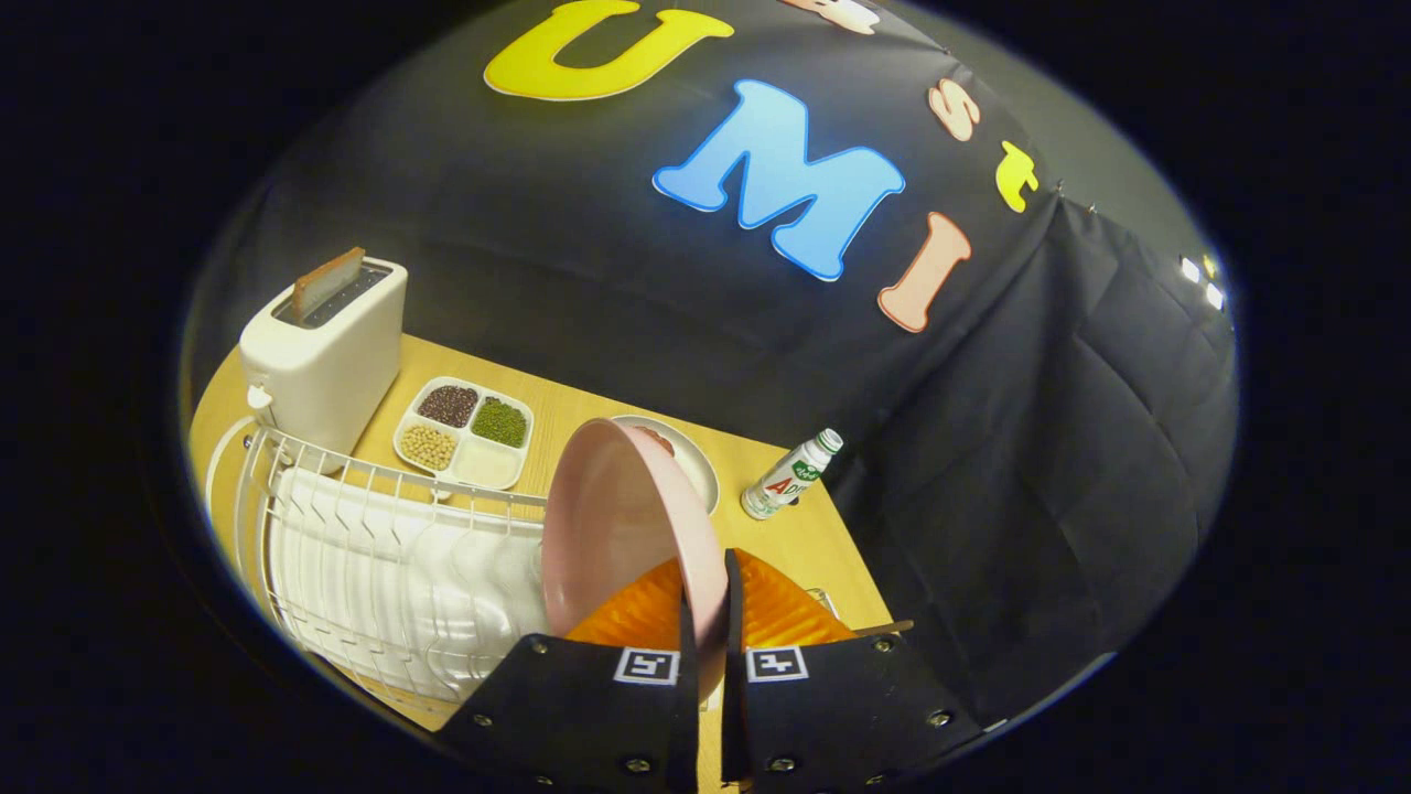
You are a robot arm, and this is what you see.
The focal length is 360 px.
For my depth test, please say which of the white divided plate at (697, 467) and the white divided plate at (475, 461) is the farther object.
white divided plate at (697, 467)
